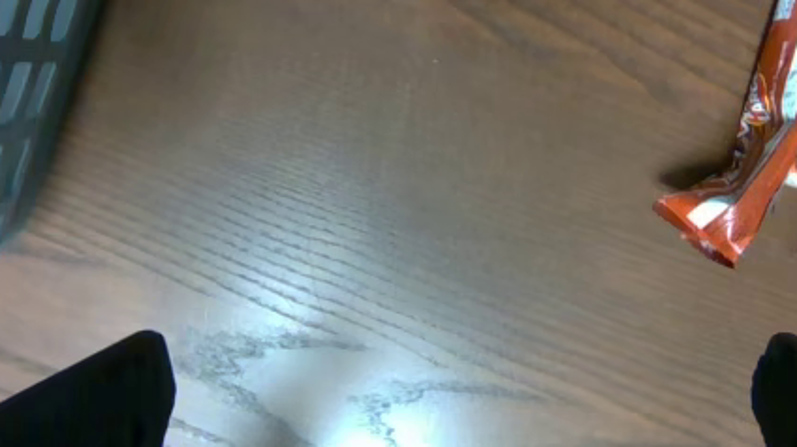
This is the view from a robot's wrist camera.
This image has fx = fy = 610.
Give the lateral move that would center the gripper on the packet at x=713, y=213. I need it in centimetres. -> right by 13.1 centimeters
Tell me the along-axis distance from the gripper's tips to the packet at x=713, y=213. I need it in centimetres. -> 19.9 centimeters
